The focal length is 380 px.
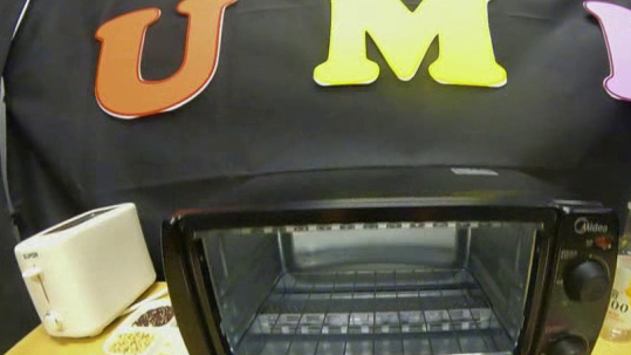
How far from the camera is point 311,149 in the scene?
591 mm

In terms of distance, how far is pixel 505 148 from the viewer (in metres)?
0.553

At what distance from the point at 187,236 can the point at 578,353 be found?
297mm

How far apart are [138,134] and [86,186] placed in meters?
0.160

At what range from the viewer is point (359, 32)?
58.3cm

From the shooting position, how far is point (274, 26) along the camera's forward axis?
60.1 cm

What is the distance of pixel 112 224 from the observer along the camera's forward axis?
47.3 cm

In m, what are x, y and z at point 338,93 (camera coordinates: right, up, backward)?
(0.031, 0.154, -0.586)

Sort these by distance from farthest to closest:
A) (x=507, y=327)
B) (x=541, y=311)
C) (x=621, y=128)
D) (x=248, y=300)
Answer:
(x=621, y=128) → (x=248, y=300) → (x=507, y=327) → (x=541, y=311)

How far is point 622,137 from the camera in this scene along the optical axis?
0.520 m

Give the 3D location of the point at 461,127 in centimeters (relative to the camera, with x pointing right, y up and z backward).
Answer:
(22.3, 10.1, -56.2)

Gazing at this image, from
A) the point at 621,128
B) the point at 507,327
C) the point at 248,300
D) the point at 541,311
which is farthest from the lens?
the point at 621,128

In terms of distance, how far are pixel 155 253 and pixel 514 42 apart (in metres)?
0.745

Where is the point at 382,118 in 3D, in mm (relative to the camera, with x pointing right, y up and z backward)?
(99, 107, -578)

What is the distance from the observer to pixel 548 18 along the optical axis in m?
0.542

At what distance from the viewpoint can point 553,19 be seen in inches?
21.26

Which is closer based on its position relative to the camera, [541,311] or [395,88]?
[541,311]

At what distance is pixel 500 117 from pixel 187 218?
0.510 m

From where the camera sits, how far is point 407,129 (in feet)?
1.881

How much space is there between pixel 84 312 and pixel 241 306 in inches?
9.75

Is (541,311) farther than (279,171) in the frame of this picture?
No

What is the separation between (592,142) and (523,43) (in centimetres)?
23.2

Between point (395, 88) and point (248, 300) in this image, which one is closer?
point (248, 300)
